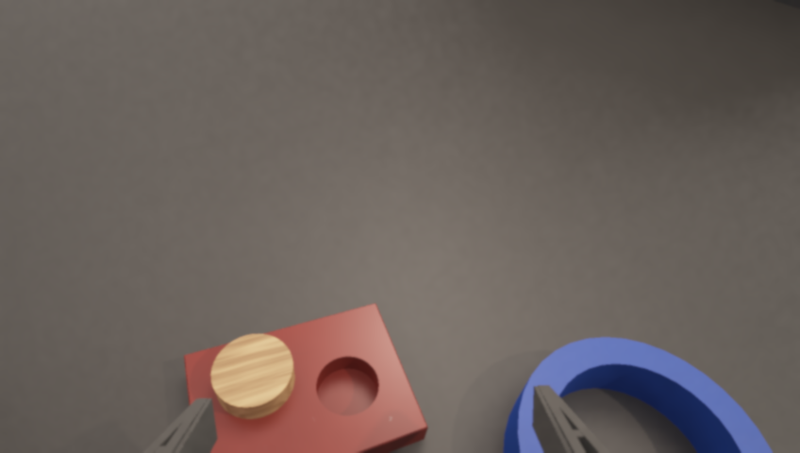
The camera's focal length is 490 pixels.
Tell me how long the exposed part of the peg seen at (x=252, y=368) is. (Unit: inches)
0.4

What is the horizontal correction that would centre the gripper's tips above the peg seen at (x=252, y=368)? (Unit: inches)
2.2

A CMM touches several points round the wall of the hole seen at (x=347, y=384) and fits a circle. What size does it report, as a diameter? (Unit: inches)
1.0

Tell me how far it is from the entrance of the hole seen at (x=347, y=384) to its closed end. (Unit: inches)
0.5

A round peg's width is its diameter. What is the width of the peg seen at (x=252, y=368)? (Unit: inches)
1.3

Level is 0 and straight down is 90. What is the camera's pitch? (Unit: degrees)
46

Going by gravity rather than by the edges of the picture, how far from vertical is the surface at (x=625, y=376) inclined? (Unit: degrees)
0

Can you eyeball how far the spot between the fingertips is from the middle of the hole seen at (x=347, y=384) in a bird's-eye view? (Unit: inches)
1.1

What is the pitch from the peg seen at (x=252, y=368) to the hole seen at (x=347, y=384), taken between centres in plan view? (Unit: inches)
1.5

